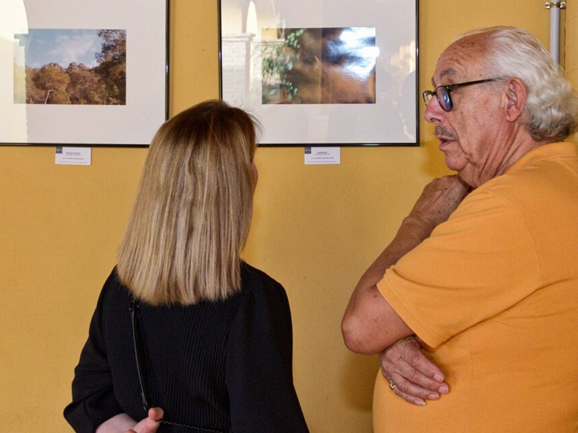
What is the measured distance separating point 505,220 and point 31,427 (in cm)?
200

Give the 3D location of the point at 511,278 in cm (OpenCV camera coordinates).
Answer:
(39, 11, 127)

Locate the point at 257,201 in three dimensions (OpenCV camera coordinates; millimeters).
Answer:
(-110, -53, 2545)

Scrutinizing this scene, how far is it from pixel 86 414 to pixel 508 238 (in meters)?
0.98

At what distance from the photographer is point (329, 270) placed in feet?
8.32

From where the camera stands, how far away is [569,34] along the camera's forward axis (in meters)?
2.16

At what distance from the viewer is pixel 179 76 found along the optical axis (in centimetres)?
254

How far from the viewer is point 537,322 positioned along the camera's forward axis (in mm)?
1311

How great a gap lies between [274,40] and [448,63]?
40.7 inches

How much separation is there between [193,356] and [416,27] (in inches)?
58.1

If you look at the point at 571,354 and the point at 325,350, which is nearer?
the point at 571,354

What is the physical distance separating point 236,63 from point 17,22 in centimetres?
77

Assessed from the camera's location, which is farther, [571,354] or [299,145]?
[299,145]

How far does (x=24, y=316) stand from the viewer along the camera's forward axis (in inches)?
103

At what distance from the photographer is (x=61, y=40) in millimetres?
2540

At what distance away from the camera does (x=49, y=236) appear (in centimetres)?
260

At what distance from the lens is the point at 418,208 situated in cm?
176

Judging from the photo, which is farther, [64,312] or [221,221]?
[64,312]

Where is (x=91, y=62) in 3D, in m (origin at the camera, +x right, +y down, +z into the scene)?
(-0.67, -0.53, 2.53)

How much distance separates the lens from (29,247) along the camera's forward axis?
2.60 metres

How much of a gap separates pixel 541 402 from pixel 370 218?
123 centimetres
